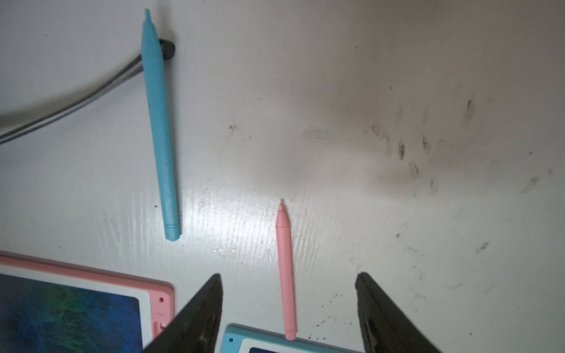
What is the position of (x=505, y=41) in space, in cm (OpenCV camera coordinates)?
(10.5, -5.9, 9.4)

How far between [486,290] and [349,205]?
0.421 feet

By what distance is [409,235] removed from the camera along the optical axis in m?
0.131

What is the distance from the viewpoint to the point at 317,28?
0.093 meters

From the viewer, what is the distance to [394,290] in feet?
0.484

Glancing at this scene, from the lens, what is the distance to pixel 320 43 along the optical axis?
0.095 metres

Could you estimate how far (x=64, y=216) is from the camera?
0.424 feet

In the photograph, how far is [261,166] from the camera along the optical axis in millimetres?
116

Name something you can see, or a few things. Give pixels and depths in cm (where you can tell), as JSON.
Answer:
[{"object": "mostly cut-off blue tablet", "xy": [237, 334], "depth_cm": 16.0}, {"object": "cable", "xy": [76, 107]}]

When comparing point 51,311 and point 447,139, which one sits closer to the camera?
point 447,139

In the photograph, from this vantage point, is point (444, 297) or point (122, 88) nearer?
point (122, 88)

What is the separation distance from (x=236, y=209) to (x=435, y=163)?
122 millimetres

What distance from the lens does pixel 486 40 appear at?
0.307 ft

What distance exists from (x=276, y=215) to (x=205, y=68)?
8.6cm

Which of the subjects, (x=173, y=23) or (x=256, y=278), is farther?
(x=256, y=278)

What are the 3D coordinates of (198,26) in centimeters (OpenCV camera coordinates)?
(-4.1, -6.5, 9.3)

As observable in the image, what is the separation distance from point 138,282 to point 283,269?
11.0 centimetres

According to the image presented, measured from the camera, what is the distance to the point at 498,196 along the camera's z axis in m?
0.121
